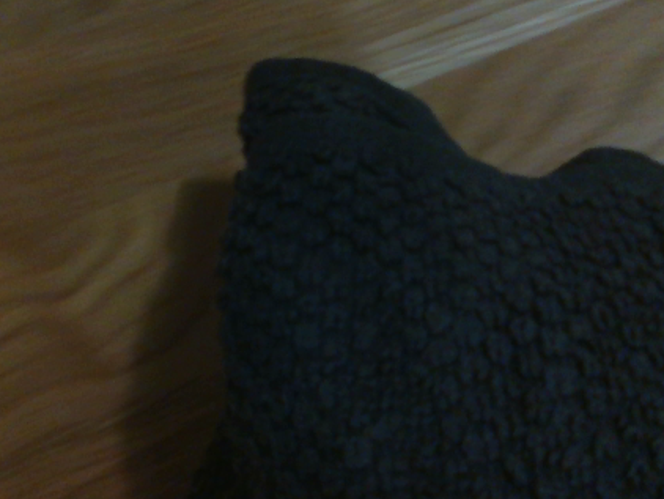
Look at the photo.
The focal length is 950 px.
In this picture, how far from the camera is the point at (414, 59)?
10.9 inches
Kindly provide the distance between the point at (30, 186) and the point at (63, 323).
1.7 inches
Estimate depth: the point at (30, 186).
11.0 inches
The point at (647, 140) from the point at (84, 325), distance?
6.5 inches
